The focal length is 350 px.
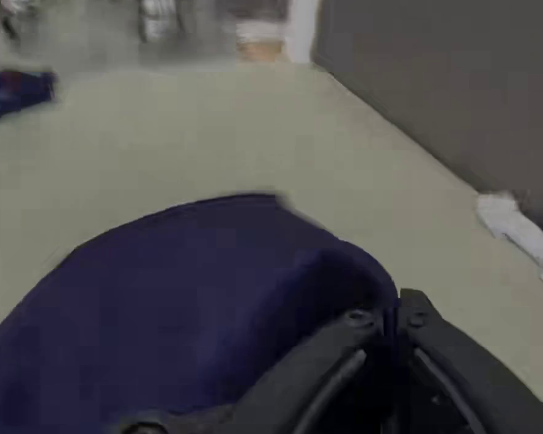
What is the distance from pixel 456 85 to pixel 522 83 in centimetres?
11.6

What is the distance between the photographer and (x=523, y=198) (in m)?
0.385

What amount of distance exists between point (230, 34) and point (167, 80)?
2472mm

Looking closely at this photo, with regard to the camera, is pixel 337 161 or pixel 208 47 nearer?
pixel 337 161

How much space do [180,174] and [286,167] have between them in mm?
155

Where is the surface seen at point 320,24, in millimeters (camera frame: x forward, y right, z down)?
(750, 96, -460)

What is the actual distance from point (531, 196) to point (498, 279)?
0.133 m

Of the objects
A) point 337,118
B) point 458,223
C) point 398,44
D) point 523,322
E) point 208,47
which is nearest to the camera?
point 523,322

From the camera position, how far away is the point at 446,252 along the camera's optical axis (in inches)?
15.22

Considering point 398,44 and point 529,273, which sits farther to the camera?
point 398,44

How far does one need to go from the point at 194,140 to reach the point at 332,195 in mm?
249

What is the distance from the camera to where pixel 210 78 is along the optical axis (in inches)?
30.49

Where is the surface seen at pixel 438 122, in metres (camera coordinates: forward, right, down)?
(0.492, 0.263, -0.149)

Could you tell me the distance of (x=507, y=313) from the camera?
0.312 m

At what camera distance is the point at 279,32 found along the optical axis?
9.897 feet

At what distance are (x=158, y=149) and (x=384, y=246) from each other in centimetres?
37.0

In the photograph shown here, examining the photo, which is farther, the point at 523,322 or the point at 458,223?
the point at 458,223

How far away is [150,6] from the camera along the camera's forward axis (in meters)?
2.446

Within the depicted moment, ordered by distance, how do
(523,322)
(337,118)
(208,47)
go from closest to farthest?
(523,322) → (337,118) → (208,47)

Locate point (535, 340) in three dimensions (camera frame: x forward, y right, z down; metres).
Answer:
(0.281, 0.260, 0.148)

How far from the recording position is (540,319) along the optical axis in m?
0.298

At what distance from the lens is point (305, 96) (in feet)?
2.361

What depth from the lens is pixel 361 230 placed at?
1.381ft
